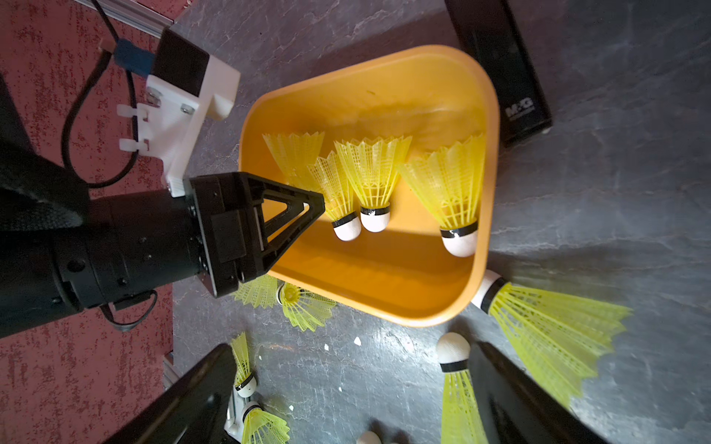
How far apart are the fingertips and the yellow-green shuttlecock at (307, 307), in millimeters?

198

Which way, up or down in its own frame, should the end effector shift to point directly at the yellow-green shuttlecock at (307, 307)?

down

